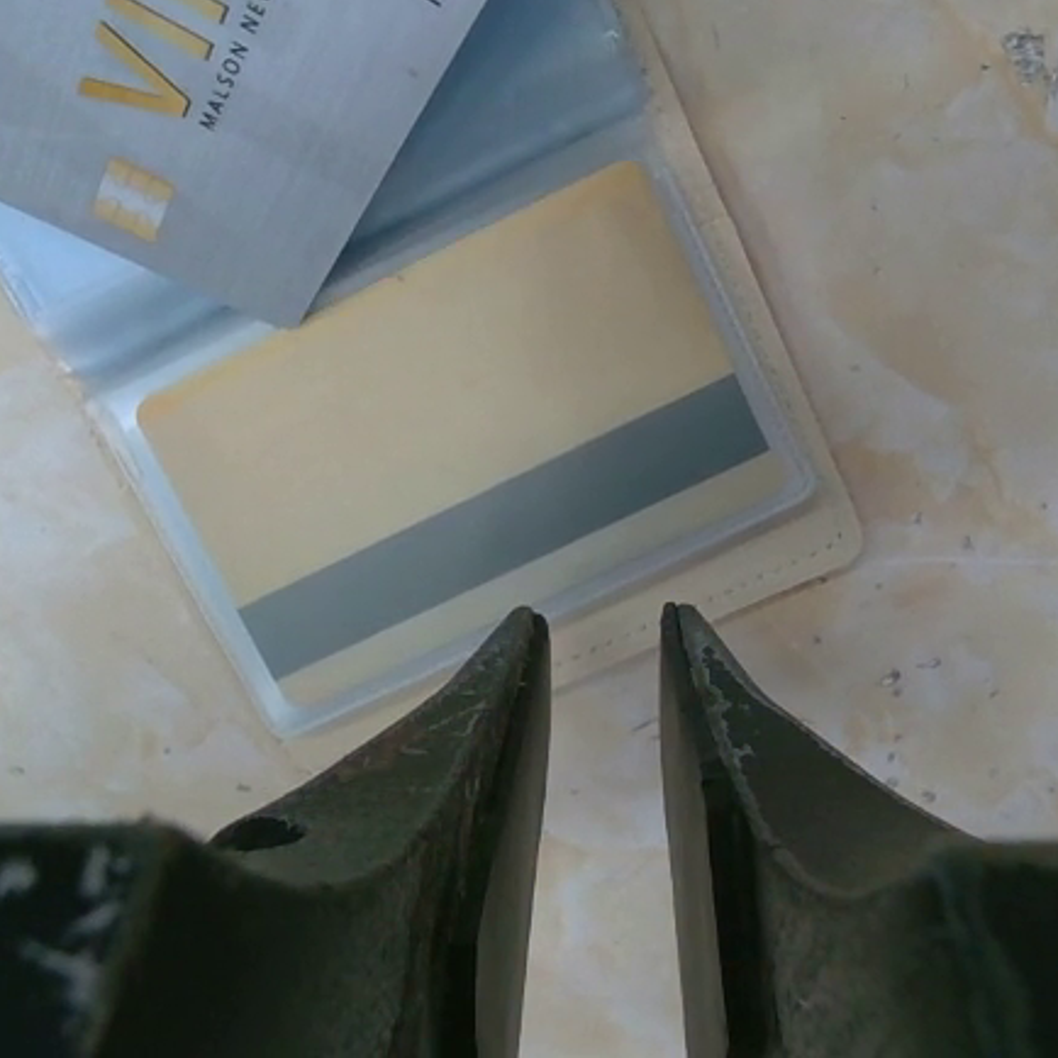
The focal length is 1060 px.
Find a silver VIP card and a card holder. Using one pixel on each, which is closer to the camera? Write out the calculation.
Silver VIP card: pixel (188, 40), depth: about 12.4 cm
Card holder: pixel (520, 435), depth: about 16.1 cm
Compare the depths: 12.4 < 16.1
Closer: silver VIP card
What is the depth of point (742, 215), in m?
0.16
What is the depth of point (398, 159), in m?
0.15
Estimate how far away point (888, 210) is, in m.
0.16
